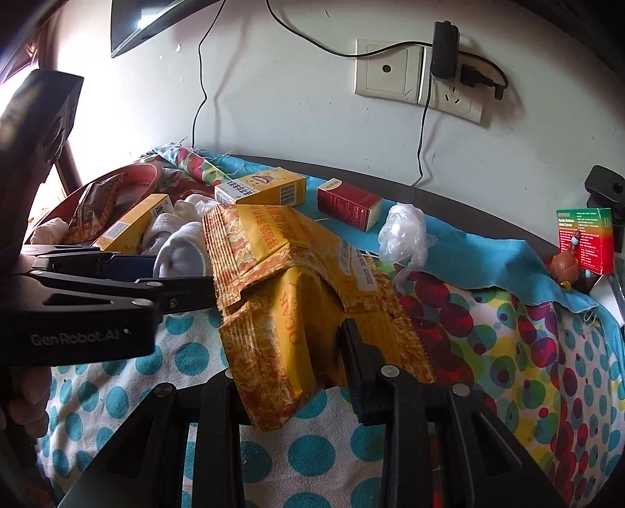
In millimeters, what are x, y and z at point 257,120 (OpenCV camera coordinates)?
(-92, -247, 347)

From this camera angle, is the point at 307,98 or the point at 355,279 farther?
the point at 307,98

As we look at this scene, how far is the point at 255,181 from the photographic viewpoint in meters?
0.235

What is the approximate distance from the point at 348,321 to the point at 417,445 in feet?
0.193

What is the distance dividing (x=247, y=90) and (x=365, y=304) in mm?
394

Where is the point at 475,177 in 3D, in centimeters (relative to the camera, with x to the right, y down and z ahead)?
(22.4, -12.0, 25.6)

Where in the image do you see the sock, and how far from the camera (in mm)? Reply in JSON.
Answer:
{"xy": [181, 254], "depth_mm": 128}

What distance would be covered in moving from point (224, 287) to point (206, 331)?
0.075 m

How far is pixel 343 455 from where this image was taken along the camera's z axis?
96mm

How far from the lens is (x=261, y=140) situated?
37.0 cm

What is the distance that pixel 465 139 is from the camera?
232mm

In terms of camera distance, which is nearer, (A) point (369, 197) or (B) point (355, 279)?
(B) point (355, 279)

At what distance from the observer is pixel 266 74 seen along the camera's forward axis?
282 millimetres

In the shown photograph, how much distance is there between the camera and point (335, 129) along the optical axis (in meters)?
0.308

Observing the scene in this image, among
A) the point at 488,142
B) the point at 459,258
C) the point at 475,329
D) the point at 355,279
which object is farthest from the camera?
the point at 488,142

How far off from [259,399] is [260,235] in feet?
0.215

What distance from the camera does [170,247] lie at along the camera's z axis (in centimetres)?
12.7

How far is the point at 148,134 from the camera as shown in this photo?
472mm
